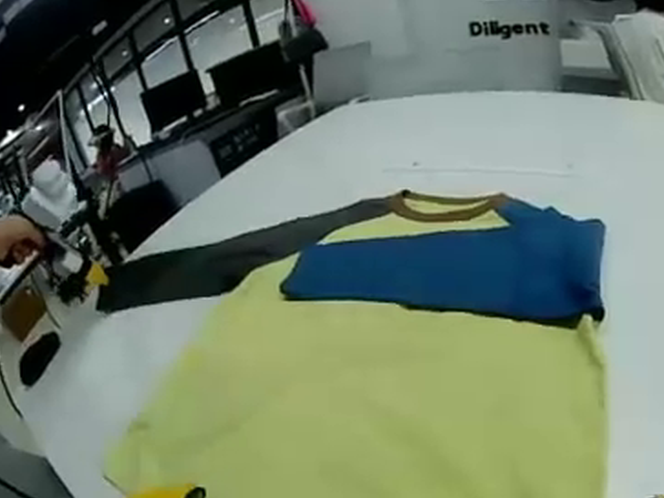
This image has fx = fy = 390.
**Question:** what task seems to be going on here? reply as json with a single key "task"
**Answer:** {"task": "folding a long-sleeved shirt on a table"}

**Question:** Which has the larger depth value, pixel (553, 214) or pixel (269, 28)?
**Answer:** pixel (269, 28)

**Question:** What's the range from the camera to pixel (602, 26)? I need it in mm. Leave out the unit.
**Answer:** 978

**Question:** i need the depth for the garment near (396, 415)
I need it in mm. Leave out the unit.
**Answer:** 224

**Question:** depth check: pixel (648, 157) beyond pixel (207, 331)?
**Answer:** Yes.

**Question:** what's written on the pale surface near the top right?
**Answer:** the word "diligent"

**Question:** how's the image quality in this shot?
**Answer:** it's bright over the table but a bit soft and blurry, with a wide-angle tilt to it.

